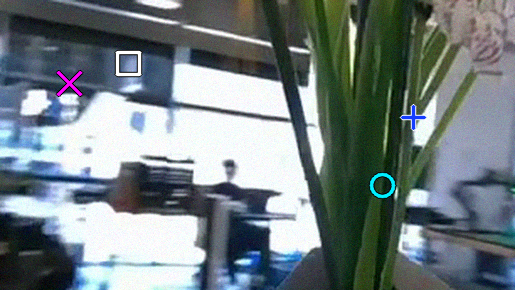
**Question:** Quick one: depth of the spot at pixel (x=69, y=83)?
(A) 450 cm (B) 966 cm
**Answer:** A

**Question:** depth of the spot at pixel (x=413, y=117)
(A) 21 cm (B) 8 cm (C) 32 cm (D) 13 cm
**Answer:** B

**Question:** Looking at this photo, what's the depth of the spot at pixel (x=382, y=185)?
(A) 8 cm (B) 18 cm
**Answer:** A

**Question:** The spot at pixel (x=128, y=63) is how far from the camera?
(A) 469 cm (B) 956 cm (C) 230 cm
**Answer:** A

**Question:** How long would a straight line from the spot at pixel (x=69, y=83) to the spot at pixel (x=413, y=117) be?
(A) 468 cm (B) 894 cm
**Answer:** A

